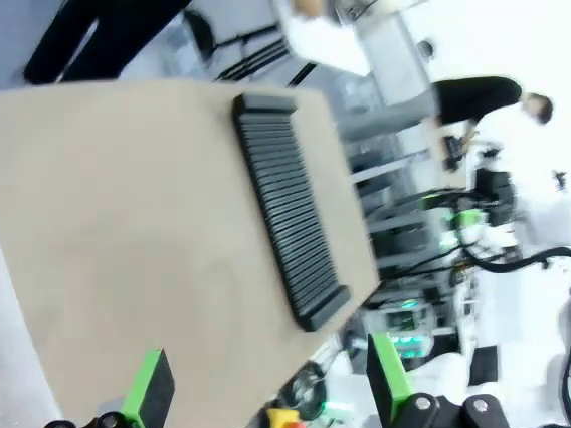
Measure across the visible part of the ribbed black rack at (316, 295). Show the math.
Actual size ~ 48.1 cm
Edge pixels: (259, 95), (325, 322)
Size in pixels = sqrt((325 - 259)**2 + (322 - 95)**2) = 236 px
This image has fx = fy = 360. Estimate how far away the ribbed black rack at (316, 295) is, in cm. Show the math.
Distance = focal length * actual size / size in pixels = 360 * 48.1 / 236 = 73.4 cm
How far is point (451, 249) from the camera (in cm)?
224.5
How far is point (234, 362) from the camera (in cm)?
59.3
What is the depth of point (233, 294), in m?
0.619
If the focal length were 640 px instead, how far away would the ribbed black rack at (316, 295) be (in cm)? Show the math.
Distance = focal length * actual size / size in pixels = 640 * 48.1 / 236 = 130.4 cm
